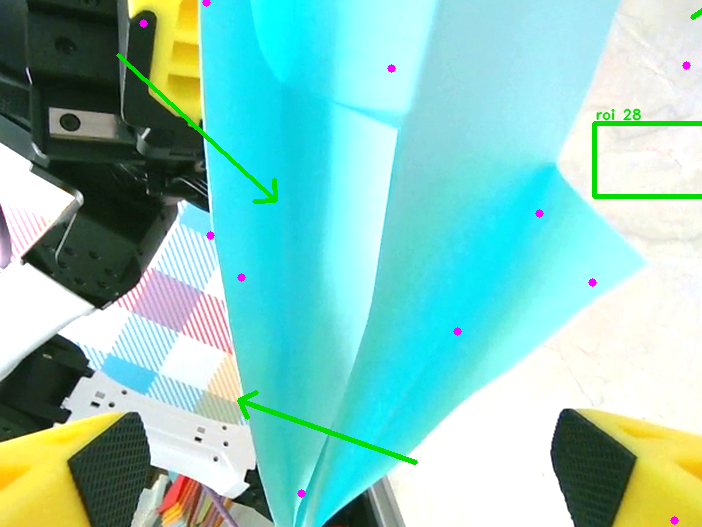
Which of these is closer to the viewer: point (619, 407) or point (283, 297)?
point (283, 297)
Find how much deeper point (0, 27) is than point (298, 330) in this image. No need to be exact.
roughly 0.09 m
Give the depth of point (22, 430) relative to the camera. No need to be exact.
roughly 0.38 m
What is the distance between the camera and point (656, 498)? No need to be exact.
roughly 0.06 m
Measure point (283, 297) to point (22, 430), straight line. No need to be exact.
roughly 0.41 m
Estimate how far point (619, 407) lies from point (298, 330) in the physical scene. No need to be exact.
roughly 0.32 m
